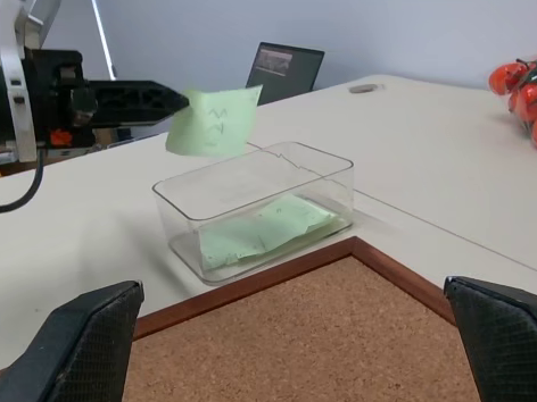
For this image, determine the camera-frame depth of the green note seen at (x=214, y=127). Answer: 0.31 m.
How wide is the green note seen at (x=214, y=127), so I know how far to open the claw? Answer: 0.06 m.
